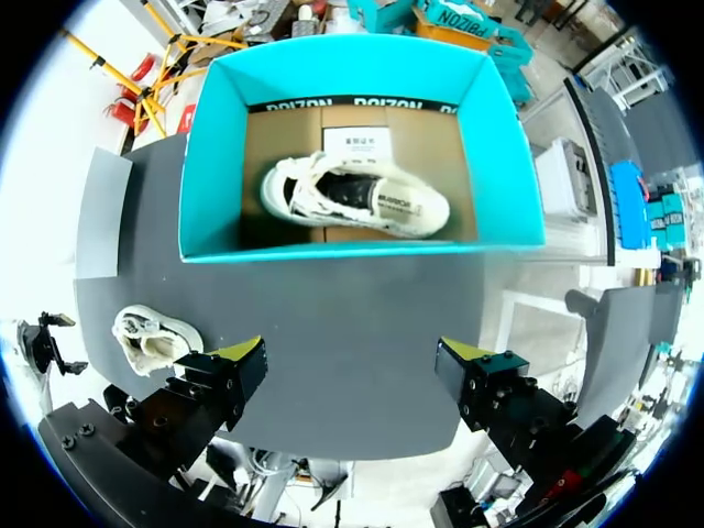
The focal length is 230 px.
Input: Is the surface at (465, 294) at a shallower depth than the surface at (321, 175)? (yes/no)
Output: no
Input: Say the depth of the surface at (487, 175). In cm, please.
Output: approx. 29.0 centimetres
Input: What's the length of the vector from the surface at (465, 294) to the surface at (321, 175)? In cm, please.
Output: approx. 28.8 centimetres
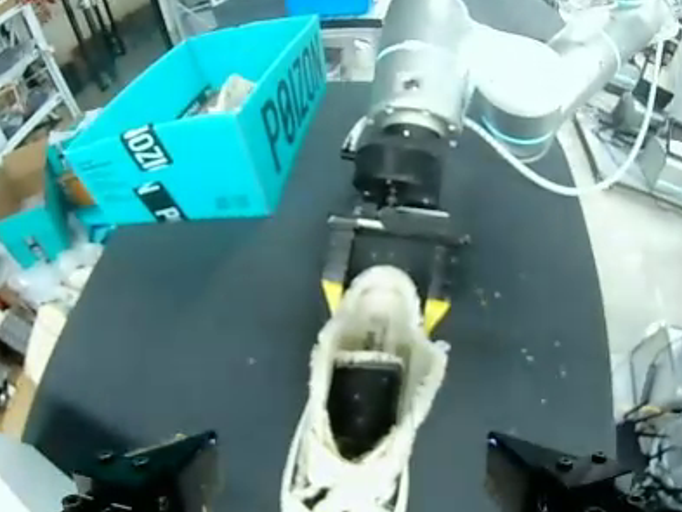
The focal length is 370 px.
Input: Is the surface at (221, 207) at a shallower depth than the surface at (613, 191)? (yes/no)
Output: yes
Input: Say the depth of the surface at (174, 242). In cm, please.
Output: approx. 46.5 centimetres
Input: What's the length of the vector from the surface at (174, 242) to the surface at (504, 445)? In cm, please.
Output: approx. 47.4 centimetres
